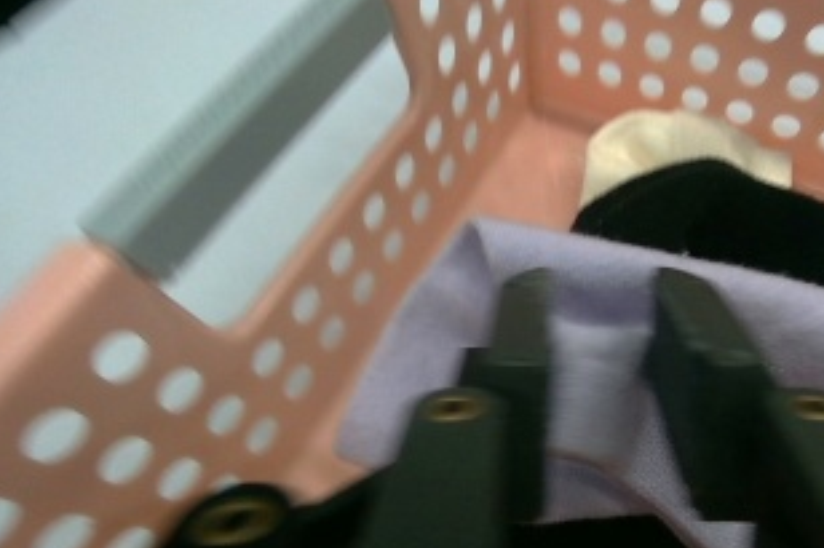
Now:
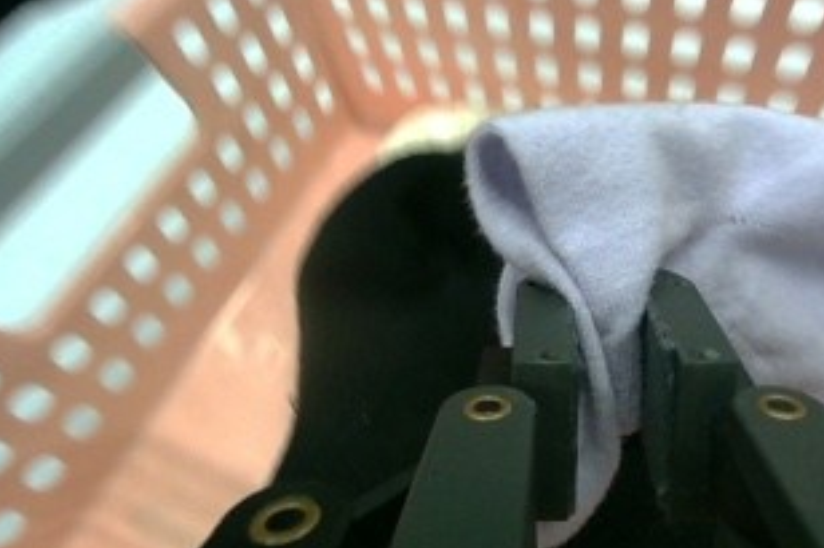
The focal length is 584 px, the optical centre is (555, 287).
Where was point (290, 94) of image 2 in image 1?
[491, 73]
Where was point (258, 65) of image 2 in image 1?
[474, 37]
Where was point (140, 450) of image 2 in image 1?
[306, 464]
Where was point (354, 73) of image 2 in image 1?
[546, 53]
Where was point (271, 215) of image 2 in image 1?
[449, 205]
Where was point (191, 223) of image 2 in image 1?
[388, 212]
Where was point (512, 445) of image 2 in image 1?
on the gripper
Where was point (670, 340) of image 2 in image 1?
on the gripper
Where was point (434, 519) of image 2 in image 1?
on the gripper
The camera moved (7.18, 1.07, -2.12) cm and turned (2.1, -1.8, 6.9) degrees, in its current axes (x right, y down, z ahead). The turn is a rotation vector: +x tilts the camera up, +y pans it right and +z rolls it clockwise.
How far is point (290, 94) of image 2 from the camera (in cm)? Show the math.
Same point in image 1: (491, 73)
Lens distortion: small
Corrected for the turn = (491, 73) rotated by (-2.1, 1.8, -6.9) degrees = (487, 106)
Parallax in x = 487 - 290 = 197 px
Pixels from centre = 487 - 555 = -68 px
Depth = (focal length · move right - pixels from centre · move ahead) / parallax = (584 · 7.18 - (-68) · (-2.12)) / 197 = (4193.12 - 144.16) / 197 = 4048.96 / 197 = 20.6 cm
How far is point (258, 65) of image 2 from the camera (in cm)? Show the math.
Same point in image 1: (474, 37)
Lens distortion: small
Corrected for the turn = (474, 37) rotated by (-2.1, 1.8, -6.9) degrees = (466, 73)
Parallax in x = 466 - 258 = 208 px
Pixels from centre = 466 - 555 = -89 px
Depth = (focal length · move right - pixels from centre · move ahead) / parallax = (584 · 7.18 - (-89) · (-2.12)) / 208 = (4193.12 - 188.68) / 208 = 4004.44 / 208 = 19.3 cm
